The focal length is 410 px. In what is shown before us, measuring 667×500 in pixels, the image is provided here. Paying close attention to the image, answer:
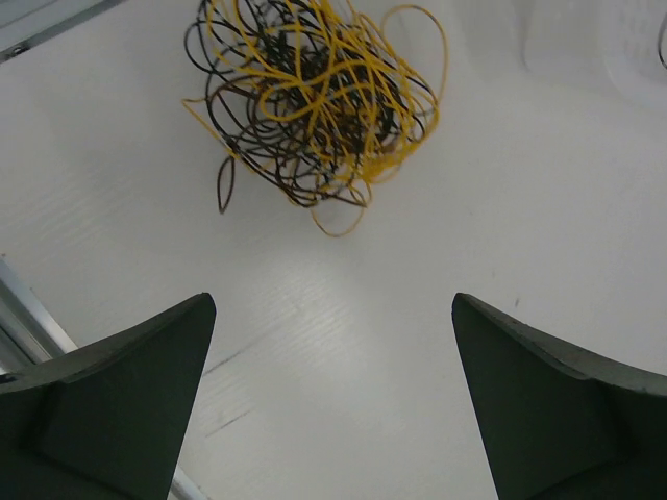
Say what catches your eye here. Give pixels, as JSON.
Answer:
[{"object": "cables", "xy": [314, 104]}]

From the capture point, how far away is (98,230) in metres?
0.259

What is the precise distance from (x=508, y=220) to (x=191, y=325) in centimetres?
25.4

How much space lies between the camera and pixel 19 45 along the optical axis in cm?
23.6

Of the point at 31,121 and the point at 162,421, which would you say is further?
the point at 31,121

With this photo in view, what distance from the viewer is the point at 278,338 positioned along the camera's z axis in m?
0.289

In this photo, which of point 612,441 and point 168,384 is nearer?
point 612,441

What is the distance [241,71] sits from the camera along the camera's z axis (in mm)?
245

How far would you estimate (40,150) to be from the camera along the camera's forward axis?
0.808 ft

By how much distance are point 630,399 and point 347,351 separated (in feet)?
0.809

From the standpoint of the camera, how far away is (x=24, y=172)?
0.248m

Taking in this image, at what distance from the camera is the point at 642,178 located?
31.3 centimetres

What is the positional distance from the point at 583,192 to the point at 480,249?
0.309 feet

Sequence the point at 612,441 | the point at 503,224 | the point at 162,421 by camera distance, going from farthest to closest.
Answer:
the point at 503,224 > the point at 162,421 > the point at 612,441

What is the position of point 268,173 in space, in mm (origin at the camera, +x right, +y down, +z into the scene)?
(-34, -57, 265)

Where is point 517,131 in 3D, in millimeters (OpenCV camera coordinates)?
(142, -94, 288)

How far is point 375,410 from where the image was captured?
31.3cm

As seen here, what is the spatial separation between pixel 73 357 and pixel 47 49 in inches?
9.02
